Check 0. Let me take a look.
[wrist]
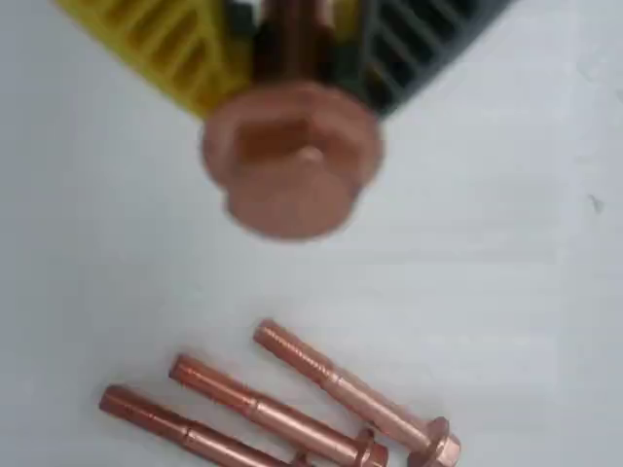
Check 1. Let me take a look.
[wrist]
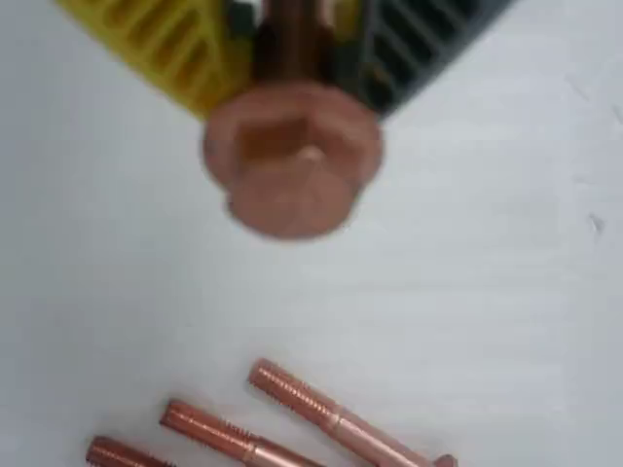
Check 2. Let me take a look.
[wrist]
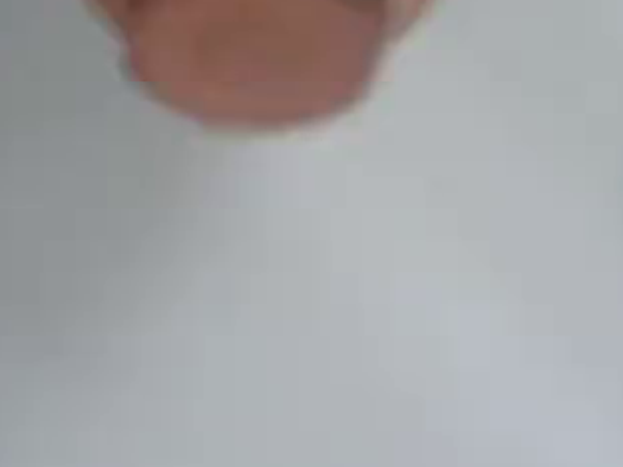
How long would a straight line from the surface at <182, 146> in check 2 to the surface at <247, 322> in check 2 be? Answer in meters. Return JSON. {"result_m": 0.039}
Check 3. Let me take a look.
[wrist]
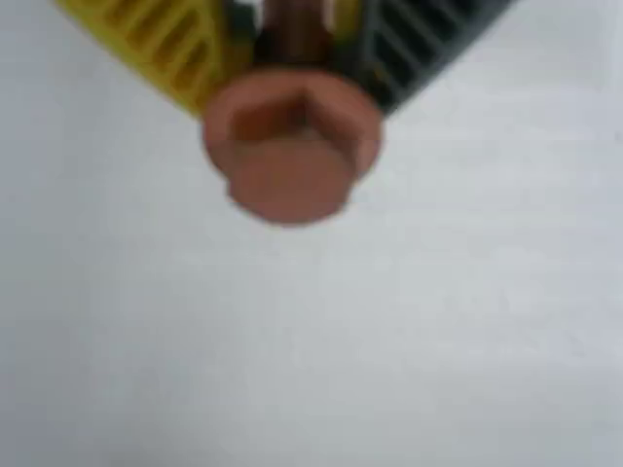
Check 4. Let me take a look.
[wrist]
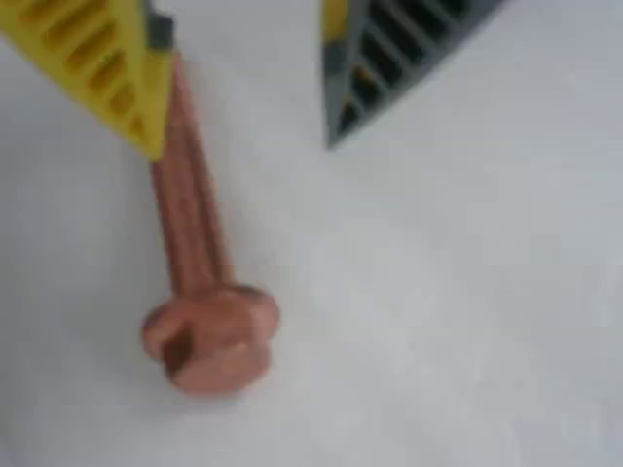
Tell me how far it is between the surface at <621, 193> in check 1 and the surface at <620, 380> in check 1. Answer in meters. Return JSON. {"result_m": 0.103}
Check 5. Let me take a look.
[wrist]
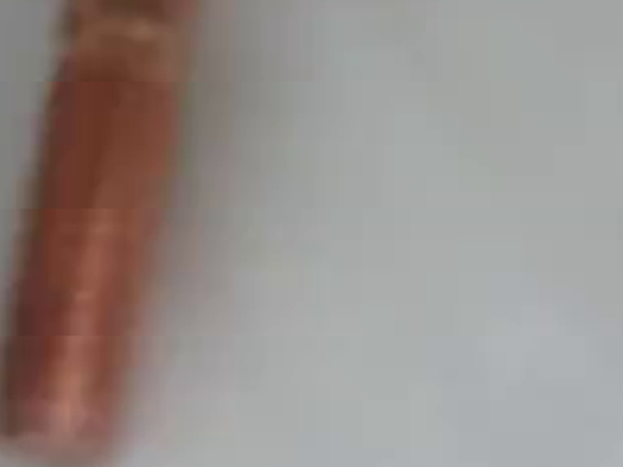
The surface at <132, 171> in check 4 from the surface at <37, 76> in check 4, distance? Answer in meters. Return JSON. {"result_m": 0.042}
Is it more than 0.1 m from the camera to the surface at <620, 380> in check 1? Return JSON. {"result": true}
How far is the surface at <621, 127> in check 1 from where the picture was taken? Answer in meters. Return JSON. {"result_m": 0.254}
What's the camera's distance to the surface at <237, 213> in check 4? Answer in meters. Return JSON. {"result_m": 0.167}
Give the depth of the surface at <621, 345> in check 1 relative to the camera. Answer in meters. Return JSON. {"result_m": 0.226}
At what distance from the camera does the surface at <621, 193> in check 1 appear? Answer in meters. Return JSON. {"result_m": 0.250}
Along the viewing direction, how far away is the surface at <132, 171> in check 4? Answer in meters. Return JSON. {"result_m": 0.158}
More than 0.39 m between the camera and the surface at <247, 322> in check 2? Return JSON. {"result": false}
